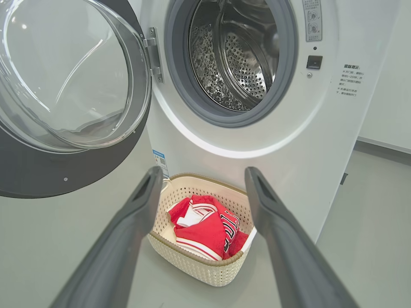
distance from the white washing machine @ [307, 141] to the cream basket @ [195, 267] (mm): 353
distance camera to point [171, 196] (mm): 628
the blue sticker @ [159, 159] z distance from camera (mm): 771
the cream basket @ [195, 267] depth (mm): 447
